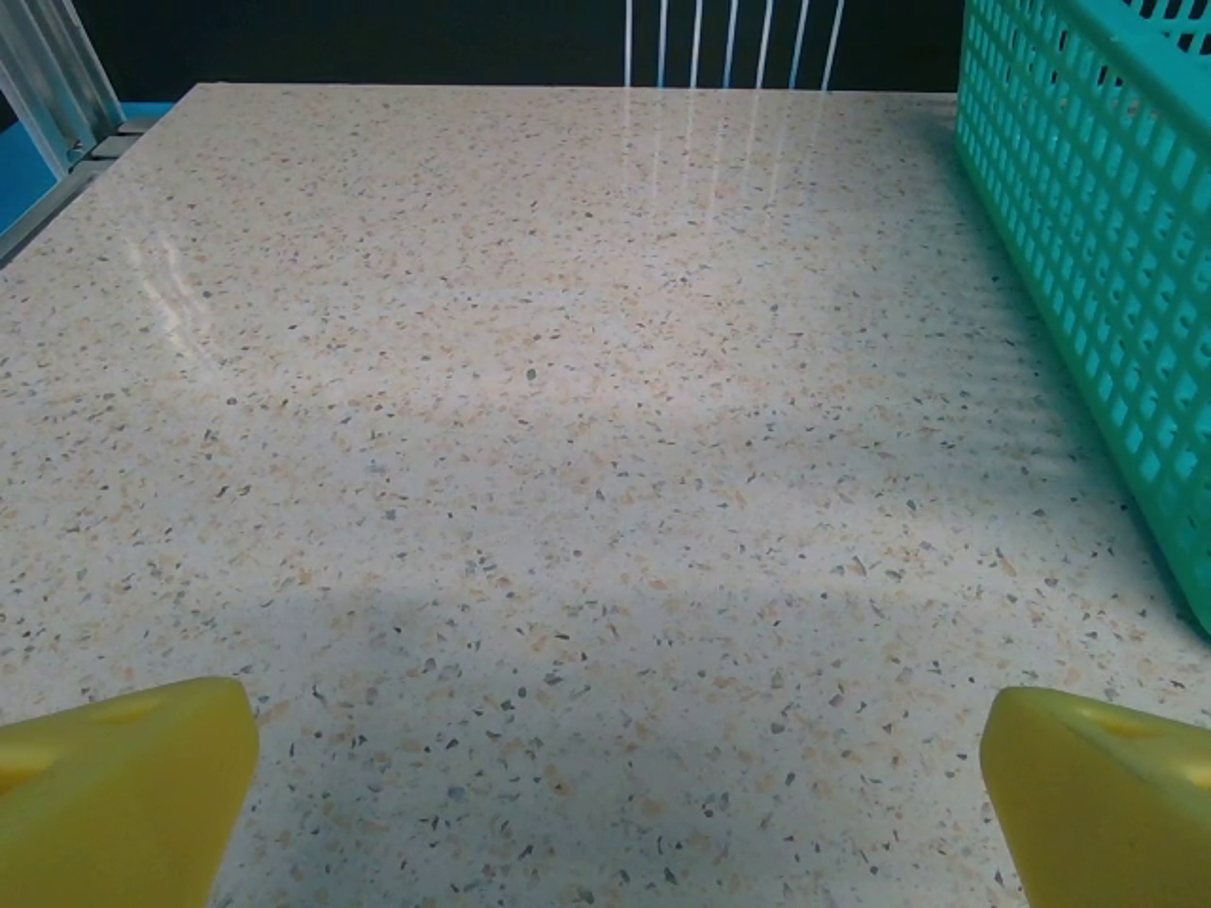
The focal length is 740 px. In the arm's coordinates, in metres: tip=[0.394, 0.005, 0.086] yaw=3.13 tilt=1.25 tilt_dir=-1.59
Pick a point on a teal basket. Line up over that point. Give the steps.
Teal basket: pixel (1083, 93)
Where the gripper would land: (610, 884)
Error right in the picture ≈ 0.136 m
Error up in the picture ≈ 0.187 m
Picture right, in the arm's axes = (cos(yaw), sin(yaw)) = (cos(3.13), sin(3.13)) = (-1.000, 0.012)
Picture up, in the arm's axes = (-sin(yaw), cos(yaw)) = (-0.012, -1.000)
Move = error right · picture right + error up · picture up = 0.136 · (-1.000, 0.012) + 0.187 · (-0.012, -1.000) = (-0.138, -0.185) m
Goal = tip + move = (0.394, 0.005) + (-0.138, -0.185) = (0.256, -0.180) m
Length of the move = √((-0.138)² + (-0.185)²) = 0.231 m
Lined up already (within 0.02 m)? 0.231 ≥ 0.02, so no
